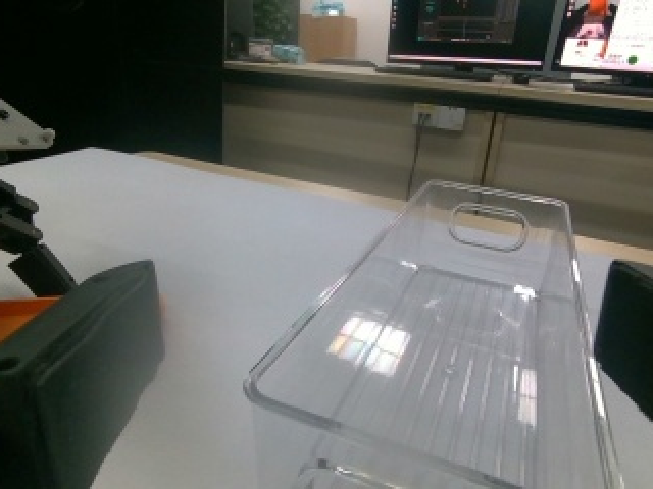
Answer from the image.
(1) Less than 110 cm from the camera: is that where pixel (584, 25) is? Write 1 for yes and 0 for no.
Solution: 0
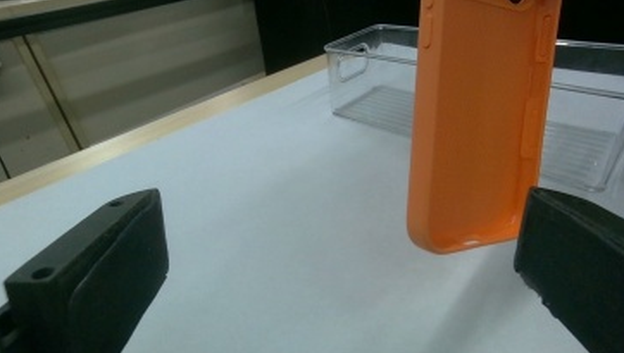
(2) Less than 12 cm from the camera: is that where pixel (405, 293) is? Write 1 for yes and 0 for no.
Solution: 0
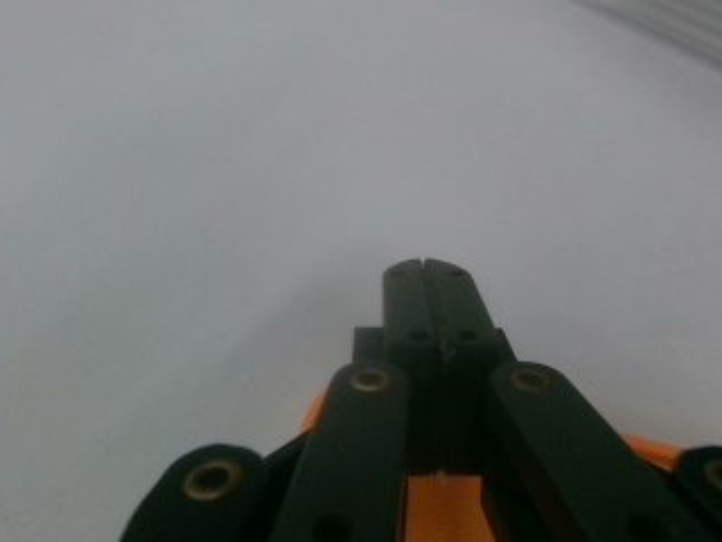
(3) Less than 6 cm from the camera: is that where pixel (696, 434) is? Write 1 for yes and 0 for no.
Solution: 0
